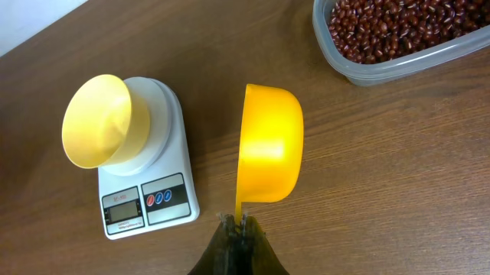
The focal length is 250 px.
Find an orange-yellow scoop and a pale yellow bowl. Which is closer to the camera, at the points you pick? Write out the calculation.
Orange-yellow scoop: at (271, 136), depth: about 9.3 cm
Pale yellow bowl: at (106, 121), depth: about 35.4 cm
Compare the depths: 9.3 < 35.4
Closer to the camera: orange-yellow scoop
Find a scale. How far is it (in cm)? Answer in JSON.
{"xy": [147, 193], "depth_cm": 33.0}
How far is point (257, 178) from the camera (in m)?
0.095
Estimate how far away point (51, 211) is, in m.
0.423
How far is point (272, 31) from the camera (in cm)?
33.6
